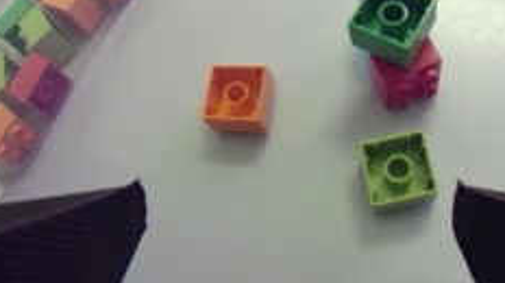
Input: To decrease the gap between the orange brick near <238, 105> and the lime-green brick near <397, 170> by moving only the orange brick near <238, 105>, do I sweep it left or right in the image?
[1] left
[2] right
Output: [2] right
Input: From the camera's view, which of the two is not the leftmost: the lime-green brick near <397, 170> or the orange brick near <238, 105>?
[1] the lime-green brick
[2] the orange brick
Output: [1] the lime-green brick
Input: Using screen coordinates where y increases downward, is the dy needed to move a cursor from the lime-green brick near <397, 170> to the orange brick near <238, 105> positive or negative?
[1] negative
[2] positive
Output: [1] negative
